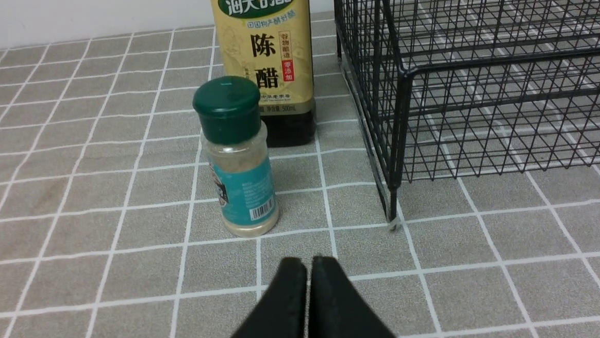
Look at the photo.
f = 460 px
does the spot at pixel 61,244 sit closer to the lens than the shaker near 237,159 does
Answer:
nope
How far is the spot at pixel 332,333 from me, looking through this camera? Round it. Tell me briefly.
Answer:
The spot at pixel 332,333 sits about 8 cm away.
camera to the spot at pixel 484,242 longer than camera to the spot at pixel 559,139?
Answer:
nope
If I'm looking through this camera, how far away is the spot at pixel 320,237? Round it. Tell me briefly.
Answer:
About 30 cm.
From the shaker near 237,159, how far is the spot at pixel 332,333? Round it. Tell me briefly.
Answer:
18 cm or so.
